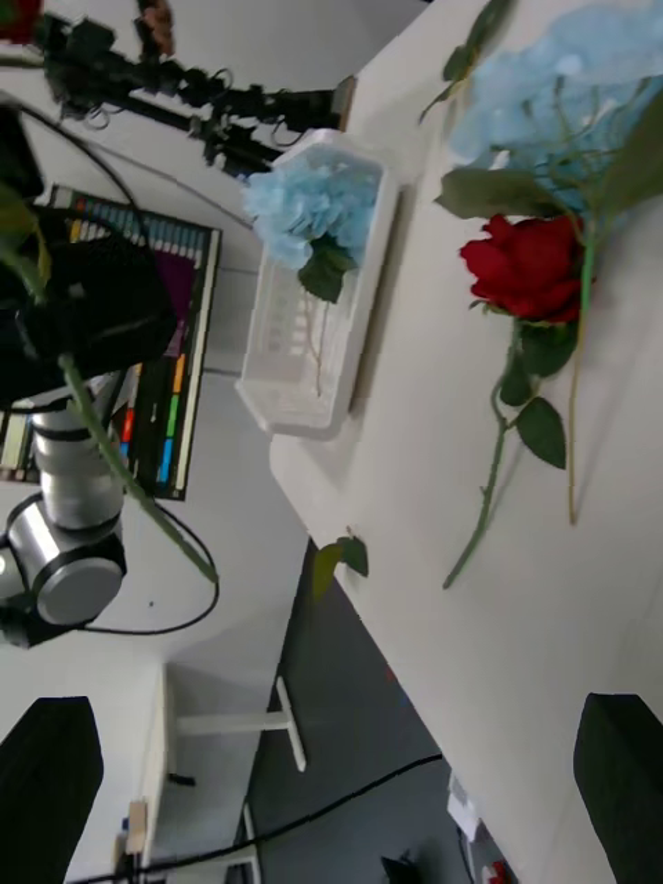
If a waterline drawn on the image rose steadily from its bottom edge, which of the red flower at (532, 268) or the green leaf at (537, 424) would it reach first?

The green leaf

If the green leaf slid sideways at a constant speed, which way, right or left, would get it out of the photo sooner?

Right

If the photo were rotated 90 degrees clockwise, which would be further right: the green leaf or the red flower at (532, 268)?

The red flower

